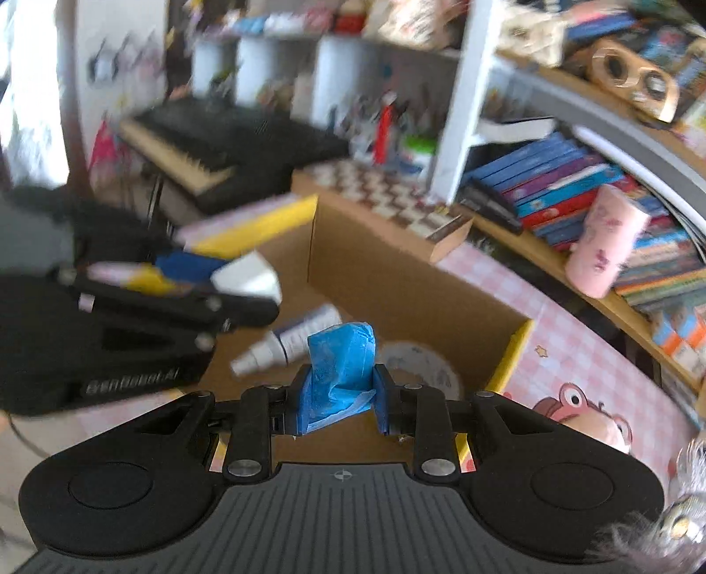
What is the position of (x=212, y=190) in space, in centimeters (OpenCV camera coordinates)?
(-22.2, -17.7, 52.1)

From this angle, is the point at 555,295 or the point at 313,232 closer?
the point at 313,232

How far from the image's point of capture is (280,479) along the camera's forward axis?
0.052 meters

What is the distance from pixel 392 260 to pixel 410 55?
73.4 centimetres

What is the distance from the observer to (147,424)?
0.065 metres

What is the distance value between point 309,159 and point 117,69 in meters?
2.072

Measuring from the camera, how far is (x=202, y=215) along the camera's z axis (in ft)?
1.715

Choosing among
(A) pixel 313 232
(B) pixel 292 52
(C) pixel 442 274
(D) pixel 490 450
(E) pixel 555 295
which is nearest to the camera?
(D) pixel 490 450

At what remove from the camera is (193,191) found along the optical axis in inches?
20.60

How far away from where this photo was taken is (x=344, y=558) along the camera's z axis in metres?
0.035

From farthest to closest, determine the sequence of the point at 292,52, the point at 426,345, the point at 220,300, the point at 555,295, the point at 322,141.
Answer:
the point at 292,52 → the point at 322,141 → the point at 555,295 → the point at 426,345 → the point at 220,300

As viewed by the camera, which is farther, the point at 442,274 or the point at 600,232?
the point at 600,232

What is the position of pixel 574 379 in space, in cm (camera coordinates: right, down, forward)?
(29.4, 10.8, 32.7)

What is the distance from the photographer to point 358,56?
0.689 m

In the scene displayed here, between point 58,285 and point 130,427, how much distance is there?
0.063m

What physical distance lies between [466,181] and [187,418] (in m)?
0.574

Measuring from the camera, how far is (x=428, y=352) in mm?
283

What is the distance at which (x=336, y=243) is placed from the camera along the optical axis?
326 millimetres

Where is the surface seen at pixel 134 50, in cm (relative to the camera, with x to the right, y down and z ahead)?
(-138.6, -164.1, 143.0)

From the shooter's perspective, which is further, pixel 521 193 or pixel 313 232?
pixel 521 193

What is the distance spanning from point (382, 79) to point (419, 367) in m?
0.822

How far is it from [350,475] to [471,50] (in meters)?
0.531

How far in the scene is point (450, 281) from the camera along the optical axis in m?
0.254
